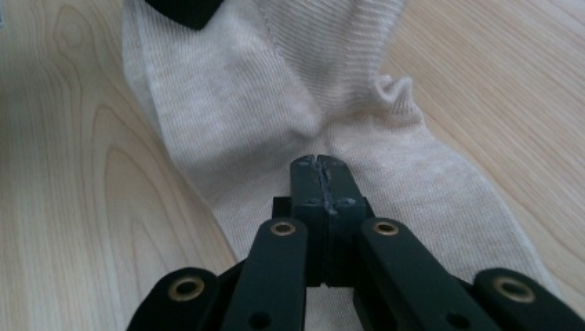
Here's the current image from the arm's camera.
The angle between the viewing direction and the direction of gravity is 27 degrees.
